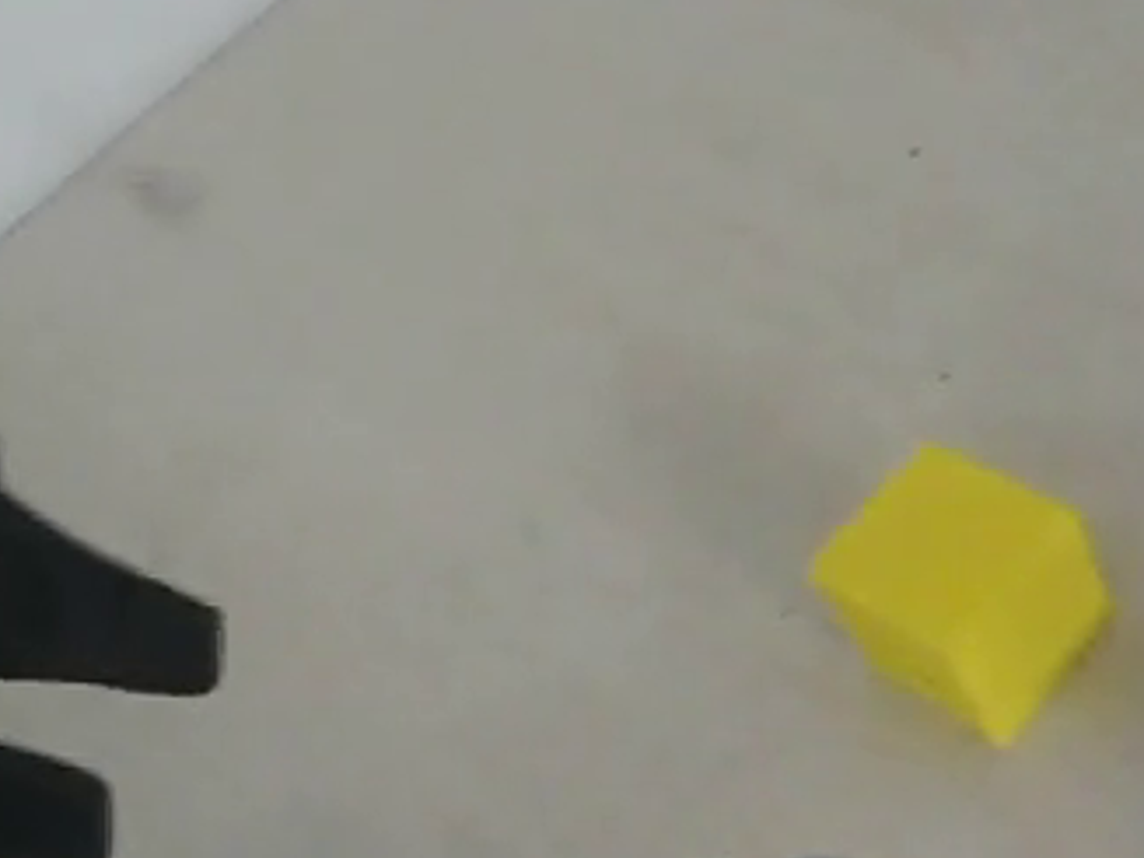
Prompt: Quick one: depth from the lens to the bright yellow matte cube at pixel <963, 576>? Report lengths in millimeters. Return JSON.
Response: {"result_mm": 513}

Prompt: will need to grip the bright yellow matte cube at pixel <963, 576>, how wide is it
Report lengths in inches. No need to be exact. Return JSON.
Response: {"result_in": 3}

